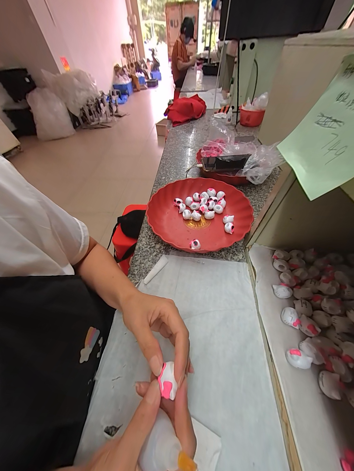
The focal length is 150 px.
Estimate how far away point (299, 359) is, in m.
0.186
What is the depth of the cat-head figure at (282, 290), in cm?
24.7
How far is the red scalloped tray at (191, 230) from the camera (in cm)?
37.7
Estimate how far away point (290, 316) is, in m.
0.215
